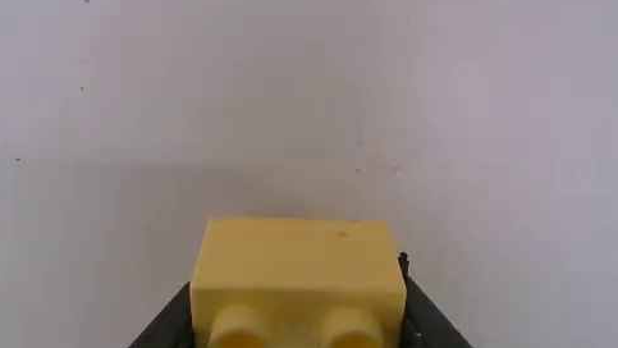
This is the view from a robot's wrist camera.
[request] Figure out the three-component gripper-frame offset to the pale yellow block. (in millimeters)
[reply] left: 0 mm, up: 15 mm, back: 14 mm
